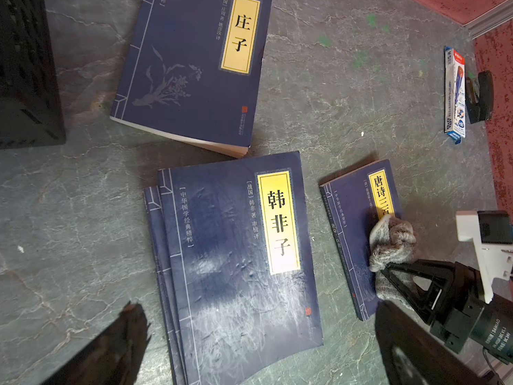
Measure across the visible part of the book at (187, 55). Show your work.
Actual size: about 13.1 cm
Opposite edges: (131, 40), (260, 76)
Size in pixels = sqrt((260 - 131)^2 + (76 - 40)^2) = 134 px
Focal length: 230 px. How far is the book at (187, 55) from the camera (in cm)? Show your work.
Depth = focal length * actual size / size in pixels = 230 * 13.1 / 134 = 22.5 cm
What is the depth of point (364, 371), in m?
0.319
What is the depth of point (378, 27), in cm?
42.2
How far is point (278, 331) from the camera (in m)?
0.210
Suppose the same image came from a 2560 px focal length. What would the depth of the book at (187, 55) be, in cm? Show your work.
Depth = focal length * actual size / size in pixels = 2560 * 13.1 / 134 = 250.3 cm
